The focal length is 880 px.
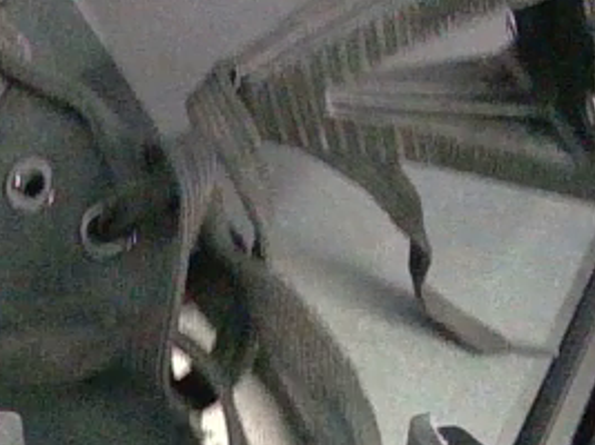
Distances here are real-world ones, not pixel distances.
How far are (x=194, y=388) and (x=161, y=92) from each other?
0.110m

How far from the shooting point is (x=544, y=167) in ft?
0.543

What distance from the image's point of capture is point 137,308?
0.468 ft

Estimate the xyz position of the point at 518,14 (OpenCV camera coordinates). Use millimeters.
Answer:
(42, -40, 170)

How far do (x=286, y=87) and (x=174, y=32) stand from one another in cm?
9.8

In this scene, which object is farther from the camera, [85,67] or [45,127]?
[85,67]

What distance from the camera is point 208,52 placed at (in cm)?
24.9

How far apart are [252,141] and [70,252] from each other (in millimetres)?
38

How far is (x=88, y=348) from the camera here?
0.140 m

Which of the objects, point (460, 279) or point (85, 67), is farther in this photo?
point (460, 279)

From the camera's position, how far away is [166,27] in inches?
9.62

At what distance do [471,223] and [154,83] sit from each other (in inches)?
4.39

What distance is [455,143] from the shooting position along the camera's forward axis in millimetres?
165

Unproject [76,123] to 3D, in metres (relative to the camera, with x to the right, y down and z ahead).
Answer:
(-0.040, -0.018, 0.155)

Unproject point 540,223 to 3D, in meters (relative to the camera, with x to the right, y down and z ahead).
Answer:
(0.080, 0.000, 0.300)

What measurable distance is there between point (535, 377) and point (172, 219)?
0.557 feet

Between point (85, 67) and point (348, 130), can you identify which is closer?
point (348, 130)

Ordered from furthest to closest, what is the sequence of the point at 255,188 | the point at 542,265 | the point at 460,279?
the point at 542,265 > the point at 460,279 > the point at 255,188

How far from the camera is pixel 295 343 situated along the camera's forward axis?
140 mm

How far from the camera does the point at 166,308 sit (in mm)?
139

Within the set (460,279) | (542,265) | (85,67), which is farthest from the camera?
(542,265)

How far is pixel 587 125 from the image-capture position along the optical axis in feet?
0.523

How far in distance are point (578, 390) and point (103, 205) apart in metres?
0.192
